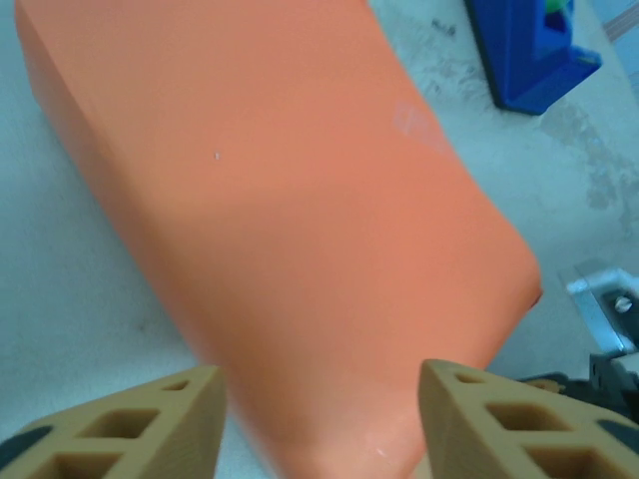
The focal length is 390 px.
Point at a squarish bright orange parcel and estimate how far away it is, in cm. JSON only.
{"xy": [267, 160], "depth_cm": 14.4}
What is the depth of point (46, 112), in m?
0.158
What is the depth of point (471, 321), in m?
0.157
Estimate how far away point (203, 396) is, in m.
0.079
